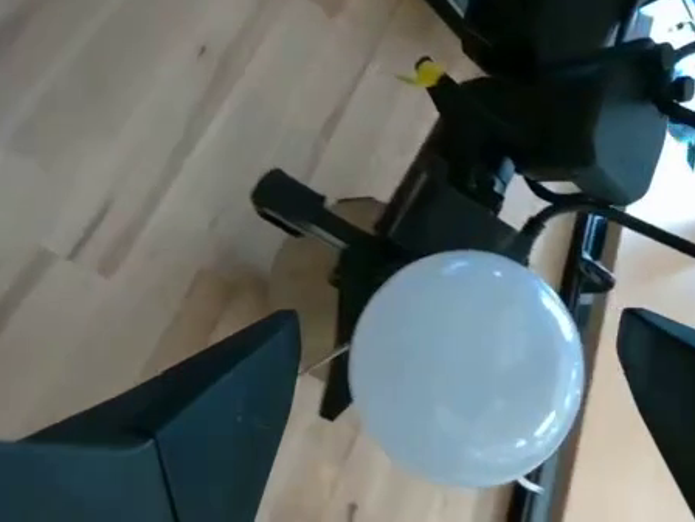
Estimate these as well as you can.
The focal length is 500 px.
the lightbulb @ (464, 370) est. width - 6.5 centimeters
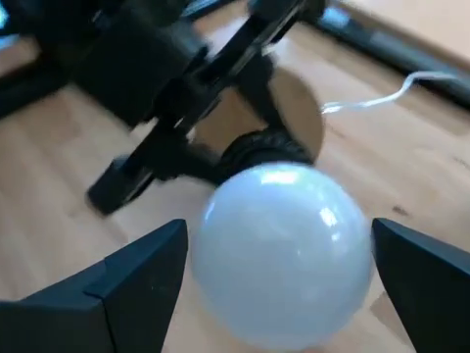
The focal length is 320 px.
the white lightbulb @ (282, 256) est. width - 5.7 centimeters
